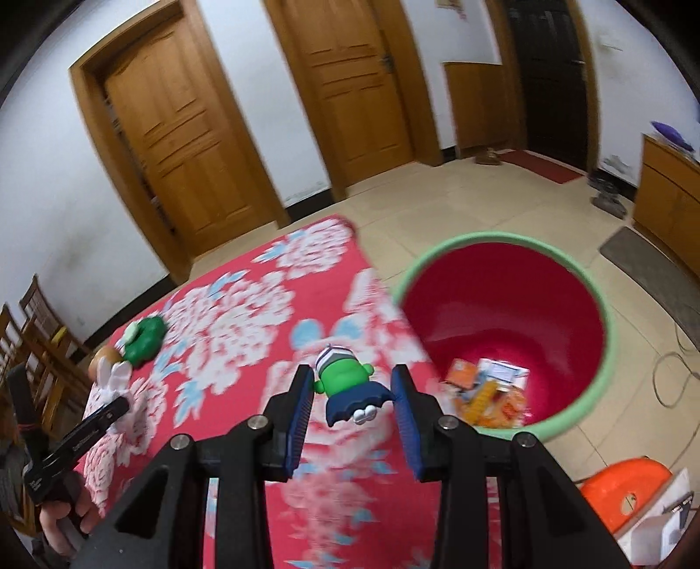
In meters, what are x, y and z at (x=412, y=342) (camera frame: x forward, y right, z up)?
(0.217, 0.051, -0.032)

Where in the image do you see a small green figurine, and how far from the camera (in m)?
(348, 385), 0.111 m

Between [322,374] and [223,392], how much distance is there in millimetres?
171

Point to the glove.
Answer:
[112,379]

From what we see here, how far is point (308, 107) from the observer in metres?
1.365

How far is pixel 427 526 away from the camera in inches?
4.57

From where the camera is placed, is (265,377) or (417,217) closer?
(265,377)

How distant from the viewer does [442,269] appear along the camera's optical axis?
0.314m

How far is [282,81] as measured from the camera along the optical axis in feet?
3.907

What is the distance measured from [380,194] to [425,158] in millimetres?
691

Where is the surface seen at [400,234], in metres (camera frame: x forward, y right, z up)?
(1.363, 0.259, 0.367)

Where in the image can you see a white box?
(669, 520)

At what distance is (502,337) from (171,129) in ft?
7.149

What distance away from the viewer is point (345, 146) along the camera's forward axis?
1.827 metres

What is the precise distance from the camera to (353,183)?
2.051 meters

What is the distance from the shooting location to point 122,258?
1400mm

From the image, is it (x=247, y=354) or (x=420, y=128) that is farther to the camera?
(x=420, y=128)

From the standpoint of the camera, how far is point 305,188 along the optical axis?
1716 millimetres

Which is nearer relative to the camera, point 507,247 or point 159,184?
point 507,247

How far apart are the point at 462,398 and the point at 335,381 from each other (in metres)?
0.335
